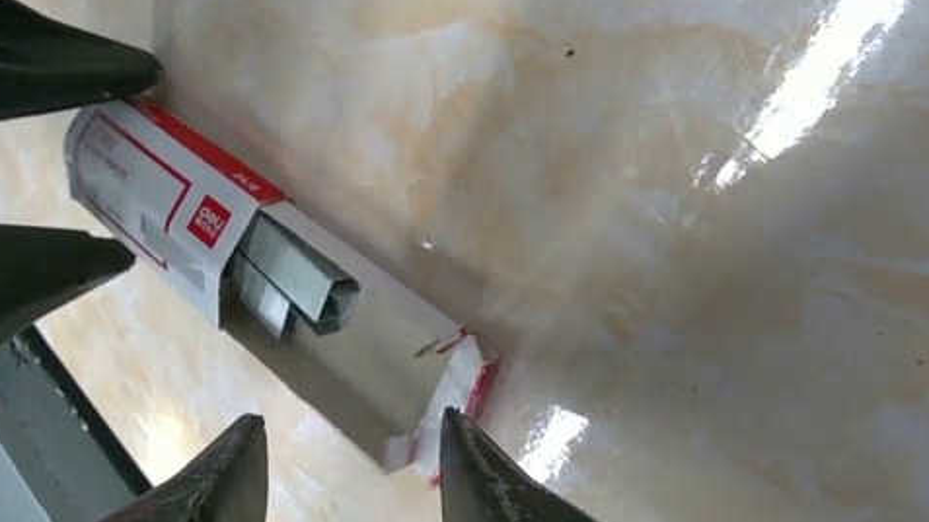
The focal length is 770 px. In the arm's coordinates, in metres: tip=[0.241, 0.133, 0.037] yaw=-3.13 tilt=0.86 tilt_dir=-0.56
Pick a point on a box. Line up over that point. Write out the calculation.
Box: pixel (380, 359)
Spot straight below the gripper: (440, 380)
Error right in the picture ≈ -0.018 m
Error up in the picture ≈ -0.002 m
Picture right, in the arm's axes = (cos(yaw), sin(yaw)) = (cos(-3.13), sin(-3.13)) = (-1.000, -0.012)
Picture up, in the arm's axes = (-sin(yaw), cos(yaw)) = (0.012, -1.000)
Move = error right · picture right + error up · picture up = -0.018 · (-1.000, -0.012) + (-0.002) · (0.012, -1.000) = (0.018, 0.002) m
New position = tip + move = (0.241, 0.133) + (0.018, 0.002) = (0.259, 0.135) m
Length of the move = √(0.018² + 0.002²) = 0.018 m
Lined up to begin with (within 0.02 m)? 0.018 < 0.02, so yes
